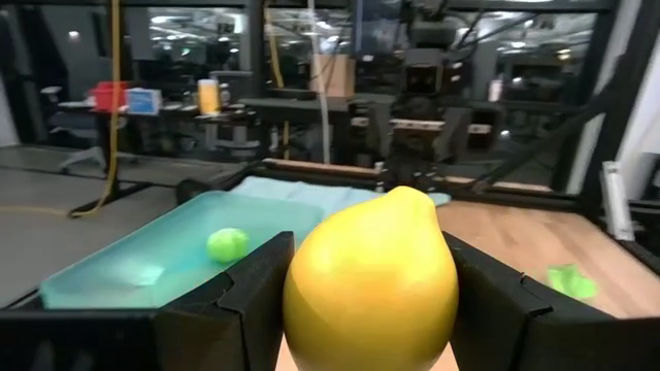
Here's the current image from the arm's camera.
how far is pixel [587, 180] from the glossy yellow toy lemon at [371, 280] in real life It's about 76.3 centimetres.
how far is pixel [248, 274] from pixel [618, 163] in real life It's about 78.2 centimetres.
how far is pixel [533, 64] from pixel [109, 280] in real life It's about 383.5 centimetres.
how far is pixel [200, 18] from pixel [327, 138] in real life It's about 313.8 centimetres.
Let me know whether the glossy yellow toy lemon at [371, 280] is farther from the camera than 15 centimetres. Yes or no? No.
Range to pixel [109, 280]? The depth is 35.6 centimetres.
